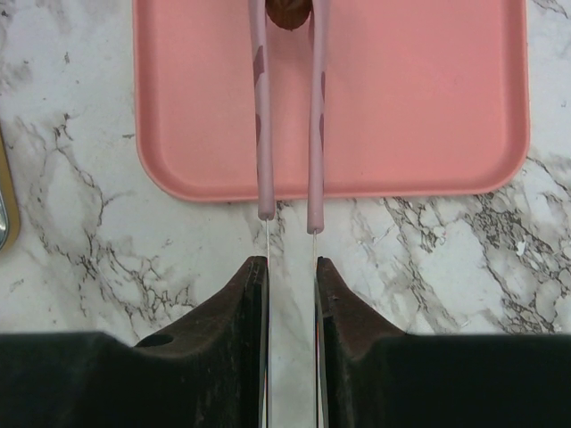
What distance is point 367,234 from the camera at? Close to 22.7 cm.
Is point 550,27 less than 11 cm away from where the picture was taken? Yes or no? No
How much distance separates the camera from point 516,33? 21.9 cm.
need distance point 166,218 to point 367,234 roughly 11.6 cm
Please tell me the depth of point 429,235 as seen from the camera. Roughly 22.7 cm.
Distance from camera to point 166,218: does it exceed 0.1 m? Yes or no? Yes
